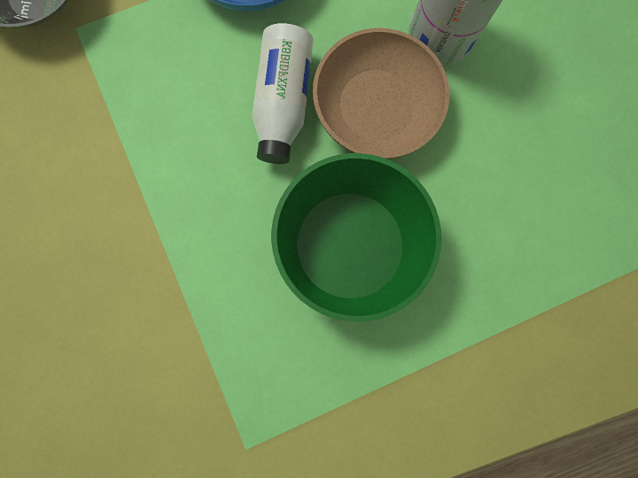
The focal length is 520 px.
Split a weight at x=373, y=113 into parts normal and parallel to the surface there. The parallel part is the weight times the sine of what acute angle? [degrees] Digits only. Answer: 0
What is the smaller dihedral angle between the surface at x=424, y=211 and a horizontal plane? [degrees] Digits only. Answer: 82
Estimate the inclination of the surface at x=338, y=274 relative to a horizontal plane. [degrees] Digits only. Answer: 0
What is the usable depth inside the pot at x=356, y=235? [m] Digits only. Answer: 0.061
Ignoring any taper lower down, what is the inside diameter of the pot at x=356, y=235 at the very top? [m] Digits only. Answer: 0.131
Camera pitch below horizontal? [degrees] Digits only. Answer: 81
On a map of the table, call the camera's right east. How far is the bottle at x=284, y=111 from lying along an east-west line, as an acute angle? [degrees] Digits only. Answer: 84
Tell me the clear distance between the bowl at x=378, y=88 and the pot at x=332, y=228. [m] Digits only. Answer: 0.011
